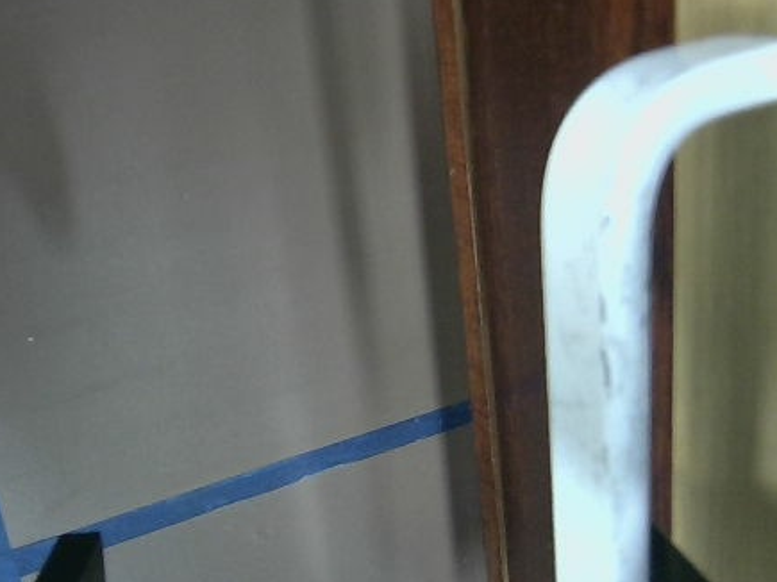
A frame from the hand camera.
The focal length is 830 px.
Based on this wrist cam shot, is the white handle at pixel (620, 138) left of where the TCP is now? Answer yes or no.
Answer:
No
